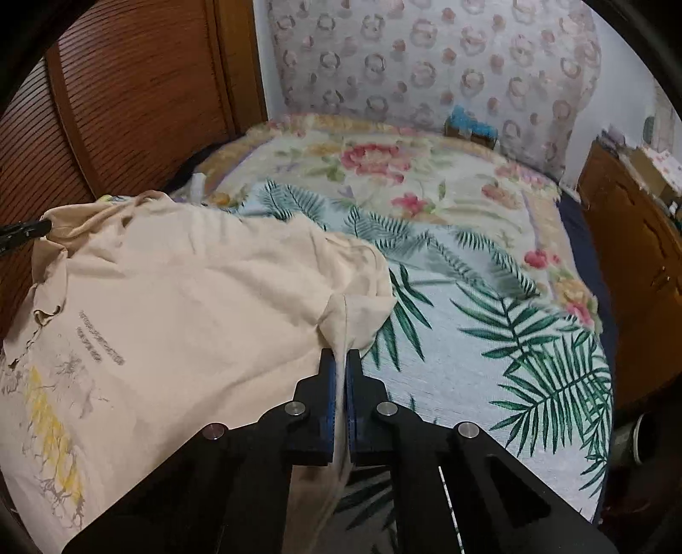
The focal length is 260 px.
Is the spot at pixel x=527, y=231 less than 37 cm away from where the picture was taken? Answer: no
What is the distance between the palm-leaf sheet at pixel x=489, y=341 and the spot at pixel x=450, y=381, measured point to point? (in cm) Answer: 3.7
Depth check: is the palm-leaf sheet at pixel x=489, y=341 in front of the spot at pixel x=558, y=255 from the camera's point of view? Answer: yes
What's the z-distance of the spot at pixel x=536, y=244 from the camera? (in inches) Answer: 22.6
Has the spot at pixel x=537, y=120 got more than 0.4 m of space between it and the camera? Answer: yes
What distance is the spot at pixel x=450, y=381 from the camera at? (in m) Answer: 0.123
